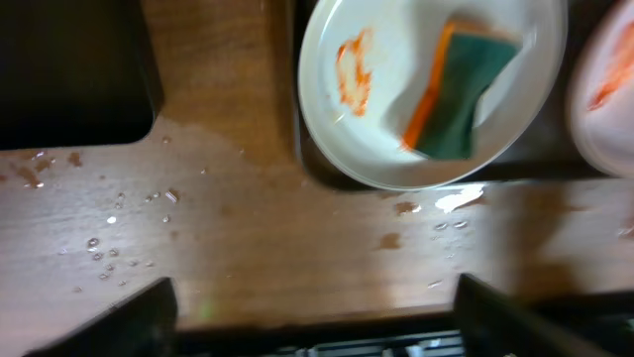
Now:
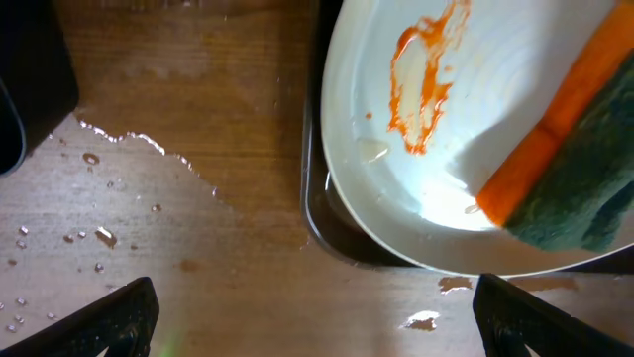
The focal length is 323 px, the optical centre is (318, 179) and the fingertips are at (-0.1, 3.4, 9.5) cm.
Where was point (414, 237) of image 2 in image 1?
[370, 169]
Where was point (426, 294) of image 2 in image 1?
[388, 218]
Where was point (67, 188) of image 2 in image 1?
[151, 162]
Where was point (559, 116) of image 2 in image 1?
[433, 84]
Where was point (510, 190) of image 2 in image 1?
[415, 128]
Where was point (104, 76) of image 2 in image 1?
[178, 88]
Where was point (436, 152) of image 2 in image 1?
[371, 113]
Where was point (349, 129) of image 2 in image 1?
[318, 105]
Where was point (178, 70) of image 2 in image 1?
[219, 81]
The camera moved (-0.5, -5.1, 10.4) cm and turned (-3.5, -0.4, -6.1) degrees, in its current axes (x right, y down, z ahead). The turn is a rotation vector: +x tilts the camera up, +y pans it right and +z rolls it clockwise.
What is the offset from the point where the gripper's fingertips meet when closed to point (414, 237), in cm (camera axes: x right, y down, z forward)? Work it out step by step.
Same point in image 1: (370, 169)
Lens distortion: small
Corrected for the turn = (370, 169) rotated by (3.5, 0.4, 6.1) degrees = (374, 155)
Disparity in y = 155 − 237 = -82 px
Pixels from centre = 155 − 179 = -24 px
Depth = (focal length × move down − pixels from centre × move ahead) ÷ disparity = (323 × (-5.1) − (-24) × 10.4) ÷ (-82) = (-1647.3 − (-249.6)) ÷ (-82) = -1397.7 ÷ (-82) = 17.0 cm
Right of the camera = (x − centre x) × depth ÷ focal length = (414 − 318) × 17.0 ÷ 323 = 5.1 cm
Down from the camera = (y − centre y) × depth ÷ focal length = (237 − 179) × 17.0 ÷ 323 = 3.1 cm
From the fingertips = (right, down, depth) − fingertips = (5.1, 3.1, 17.0) − (-0.1, 3.4, 9.5) = (5.2, -0.3, 7.5) cm
Between the fingers? no
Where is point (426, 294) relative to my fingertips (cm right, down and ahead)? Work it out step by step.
Same point in image 1: (388, 218)
Lens distortion: small
Corrected for the turn = (388, 218) rotated by (3.5, 0.4, 6.1) degrees = (386, 205)
Disparity in y = 205 − 294 = -89 px
Pixels from centre = 205 − 179 = 26 px
Depth = (focal length × move down − pixels from centre × move ahead) ÷ disparity = (323 × (-5.1) − 26 × 10.4) ÷ (-89) = (-1647.3 − 270.4) ÷ (-89) = -1917.7 ÷ (-89) = 21.5 cm
Right of the camera = (x − centre x) × depth ÷ focal length = (426 − 318) × 21.5 ÷ 323 = 7.2 cm
Down from the camera = (y − centre y) × depth ÷ focal length = (294 − 179) × 21.5 ÷ 323 = 7.7 cm
From the fingertips = (right, down, depth) − fingertips = (7.2, 7.7, 21.5) − (-0.1, 3.4, 9.5) = (7.3, 4.3, 12.0) cm
Between the fingers? no
